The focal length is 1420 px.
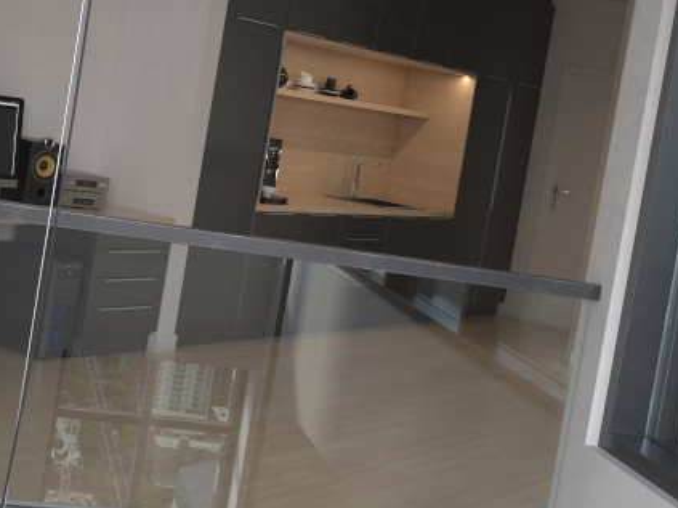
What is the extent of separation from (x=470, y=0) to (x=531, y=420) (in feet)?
20.3

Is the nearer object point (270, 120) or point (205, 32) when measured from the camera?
point (205, 32)

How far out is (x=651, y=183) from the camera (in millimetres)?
4404

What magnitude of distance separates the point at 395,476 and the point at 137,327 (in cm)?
95

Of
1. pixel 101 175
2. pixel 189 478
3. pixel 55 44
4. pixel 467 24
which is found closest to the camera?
pixel 189 478

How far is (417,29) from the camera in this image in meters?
9.70

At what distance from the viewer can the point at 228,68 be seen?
26.2 feet

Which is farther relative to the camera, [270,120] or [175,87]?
[270,120]

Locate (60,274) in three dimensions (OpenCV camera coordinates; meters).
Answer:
(-0.81, 0.06, 4.19)

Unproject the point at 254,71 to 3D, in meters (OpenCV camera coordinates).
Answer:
(-0.49, -1.06, 8.19)

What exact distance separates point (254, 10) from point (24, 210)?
418cm

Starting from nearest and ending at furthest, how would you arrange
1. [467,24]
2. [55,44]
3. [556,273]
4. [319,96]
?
[55,44] < [319,96] < [467,24] < [556,273]

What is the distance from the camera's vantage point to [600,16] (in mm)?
11366

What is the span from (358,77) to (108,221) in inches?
248

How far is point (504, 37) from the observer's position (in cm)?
1086

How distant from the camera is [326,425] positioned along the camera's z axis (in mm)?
4437

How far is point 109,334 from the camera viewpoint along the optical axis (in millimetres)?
4245

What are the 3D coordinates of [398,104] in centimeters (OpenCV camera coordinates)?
(46, -115, 1088)

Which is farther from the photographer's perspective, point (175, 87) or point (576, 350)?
point (175, 87)

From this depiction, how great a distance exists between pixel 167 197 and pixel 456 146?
11.1 feet

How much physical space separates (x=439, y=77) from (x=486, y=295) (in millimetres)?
6438

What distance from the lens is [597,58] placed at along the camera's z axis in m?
11.4

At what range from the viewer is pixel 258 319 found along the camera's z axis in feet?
14.2
